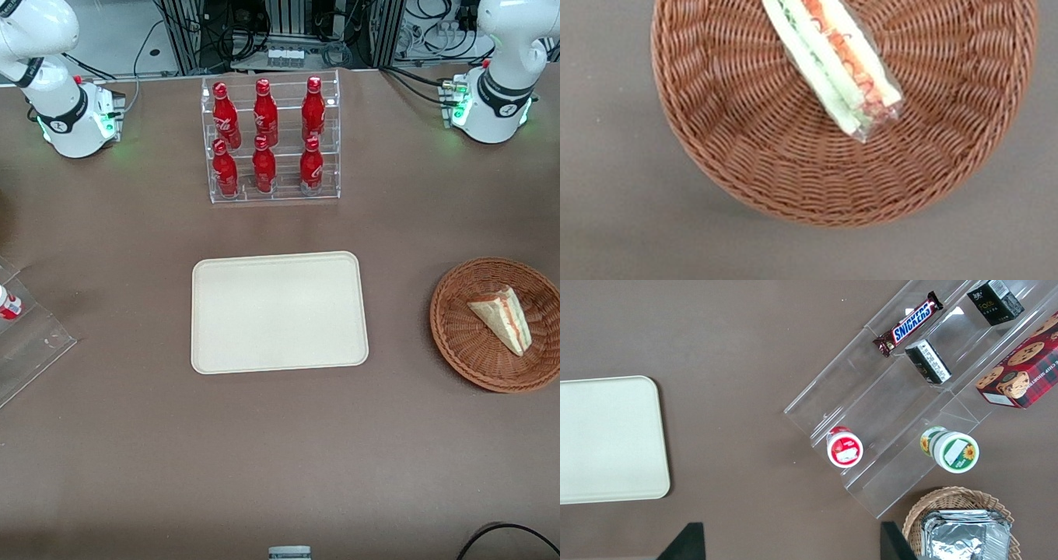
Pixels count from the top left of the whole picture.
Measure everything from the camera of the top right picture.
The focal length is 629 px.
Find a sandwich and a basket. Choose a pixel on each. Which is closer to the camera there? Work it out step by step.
Sandwich: pixel (830, 49), depth ≈ 44.4 cm
Basket: pixel (728, 113), depth ≈ 54.8 cm
Depths: 44.4 < 54.8
Answer: sandwich
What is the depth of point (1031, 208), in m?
0.575
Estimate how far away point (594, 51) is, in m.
0.547
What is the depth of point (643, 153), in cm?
57.7
